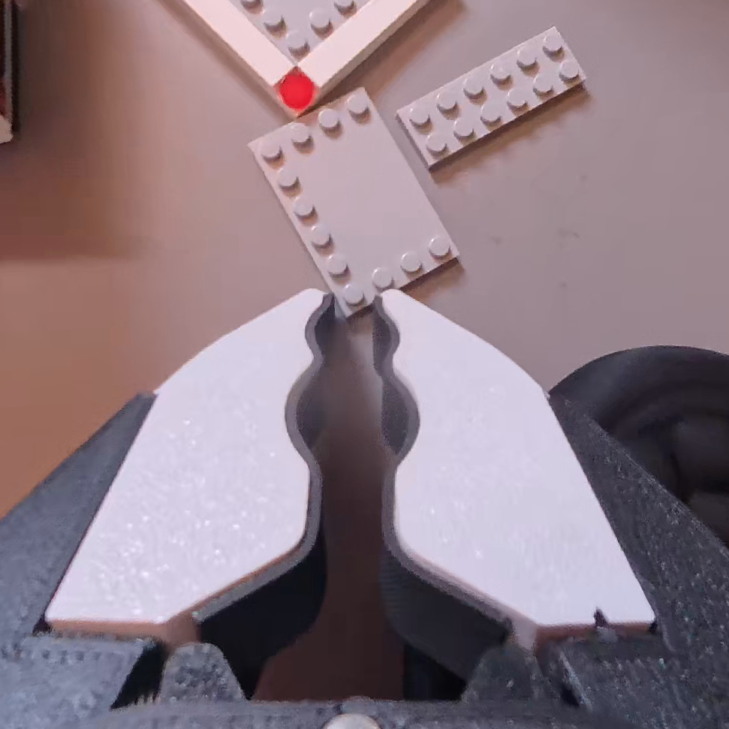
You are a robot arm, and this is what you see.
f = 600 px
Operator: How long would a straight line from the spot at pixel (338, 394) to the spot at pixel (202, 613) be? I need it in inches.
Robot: 3.3 in
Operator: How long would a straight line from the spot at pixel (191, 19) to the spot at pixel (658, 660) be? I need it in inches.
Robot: 6.3 in
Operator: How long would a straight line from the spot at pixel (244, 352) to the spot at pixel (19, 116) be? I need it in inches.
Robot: 3.6 in
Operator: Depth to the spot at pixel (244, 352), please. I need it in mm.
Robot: 104 mm
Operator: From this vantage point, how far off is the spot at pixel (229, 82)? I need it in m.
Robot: 0.147 m
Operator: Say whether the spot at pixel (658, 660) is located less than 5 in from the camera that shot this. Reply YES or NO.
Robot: YES
